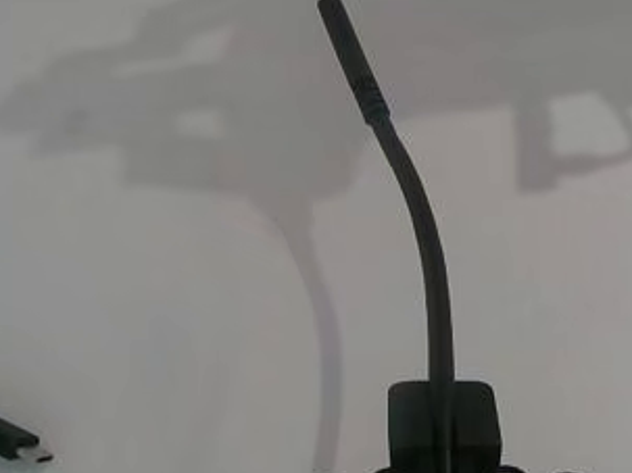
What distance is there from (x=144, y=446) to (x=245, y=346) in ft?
0.12

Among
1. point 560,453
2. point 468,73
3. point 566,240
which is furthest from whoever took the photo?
point 468,73

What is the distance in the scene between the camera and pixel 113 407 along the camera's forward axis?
0.22m

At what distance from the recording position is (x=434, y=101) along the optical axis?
0.881ft

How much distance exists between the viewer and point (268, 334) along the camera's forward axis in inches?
8.93

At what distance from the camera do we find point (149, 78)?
0.28 metres

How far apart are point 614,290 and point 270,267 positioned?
0.10 m

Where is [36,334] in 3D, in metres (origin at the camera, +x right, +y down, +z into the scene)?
(-0.076, 0.027, 0.233)

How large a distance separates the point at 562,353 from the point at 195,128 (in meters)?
0.13

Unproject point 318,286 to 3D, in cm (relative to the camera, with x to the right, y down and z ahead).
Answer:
(0.1, 1.4, 23.4)

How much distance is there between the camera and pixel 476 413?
0.16m

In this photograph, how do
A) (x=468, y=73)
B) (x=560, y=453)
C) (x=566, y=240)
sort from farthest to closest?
(x=468, y=73) → (x=566, y=240) → (x=560, y=453)

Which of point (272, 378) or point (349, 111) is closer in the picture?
point (272, 378)

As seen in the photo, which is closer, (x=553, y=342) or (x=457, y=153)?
(x=553, y=342)

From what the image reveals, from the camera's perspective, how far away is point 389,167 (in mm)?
256

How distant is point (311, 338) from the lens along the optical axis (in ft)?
0.74

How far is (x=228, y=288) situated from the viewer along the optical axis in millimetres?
236

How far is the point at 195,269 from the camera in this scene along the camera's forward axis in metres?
0.24

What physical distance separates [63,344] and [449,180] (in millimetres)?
121

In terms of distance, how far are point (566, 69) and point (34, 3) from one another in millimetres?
185

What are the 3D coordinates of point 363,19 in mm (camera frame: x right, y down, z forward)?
(17, -74, 291)

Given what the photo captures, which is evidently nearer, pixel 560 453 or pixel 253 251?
pixel 560 453

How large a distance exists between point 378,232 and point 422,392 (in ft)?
0.28
